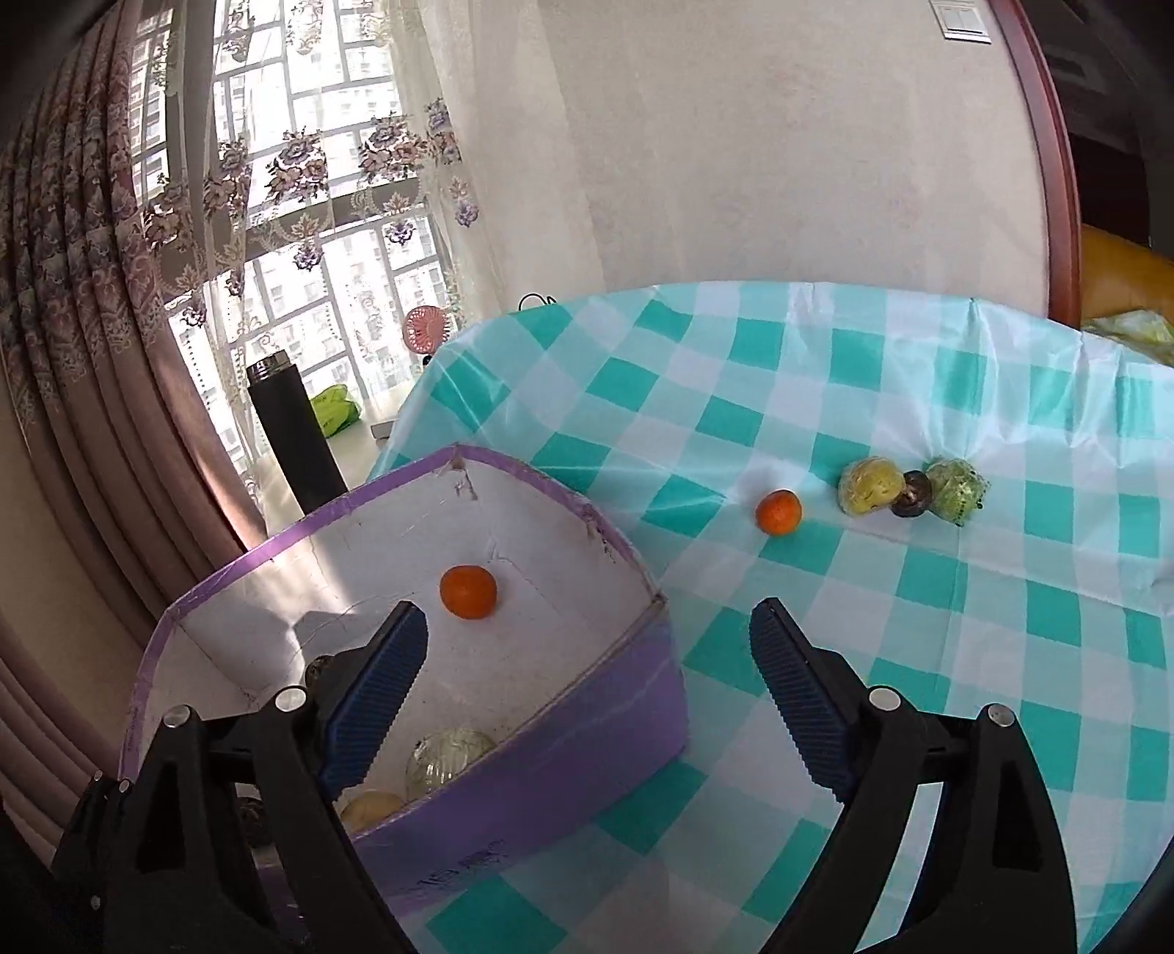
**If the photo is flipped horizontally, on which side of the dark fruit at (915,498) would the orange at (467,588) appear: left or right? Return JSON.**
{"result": "right"}

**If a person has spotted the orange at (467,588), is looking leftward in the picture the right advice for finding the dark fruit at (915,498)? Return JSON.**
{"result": "no"}

